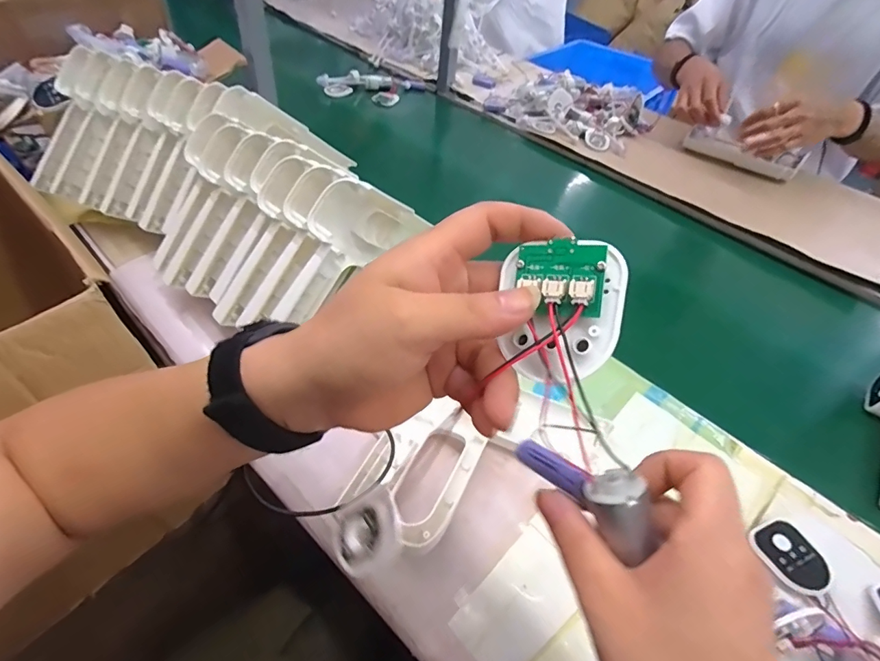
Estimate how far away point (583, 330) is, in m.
0.169
